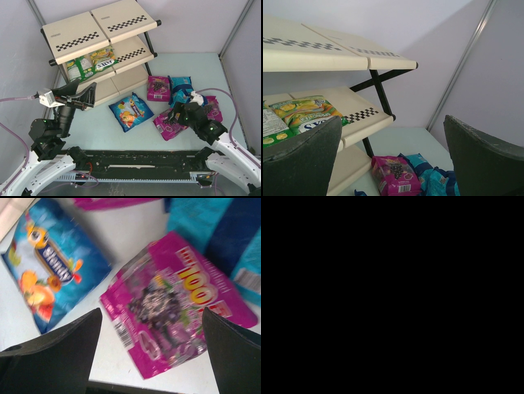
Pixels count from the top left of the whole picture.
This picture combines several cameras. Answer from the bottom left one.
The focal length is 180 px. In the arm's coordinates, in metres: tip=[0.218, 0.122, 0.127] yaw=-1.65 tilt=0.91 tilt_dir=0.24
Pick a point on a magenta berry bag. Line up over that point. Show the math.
Magenta berry bag: pixel (171, 313)
Where the gripper would land: (171, 306)
Gap right in the image ≈ 0.001 m
Gap up in the image ≈ -0.009 m
Image right, in the arm's axes = (cos(yaw), sin(yaw)) = (cos(-1.65), sin(-1.65)) = (-0.079, -0.997)
Image up, in the arm's axes = (-sin(yaw), cos(yaw)) = (0.997, -0.079)
Move = gap right × image right + gap up × image up = 0.001 × (-0.079, -0.997) + (-0.009) × (0.997, -0.079) = (-0.009, 0.000) m
New position = tip + move = (0.218, 0.122) + (-0.009, 0.000) = (0.209, 0.122) m
Distance to move = √((-0.009)² + 0.000²) = 0.009 m
Lined up before moving (within 0.02 m)? 0.009 < 0.02, so yes
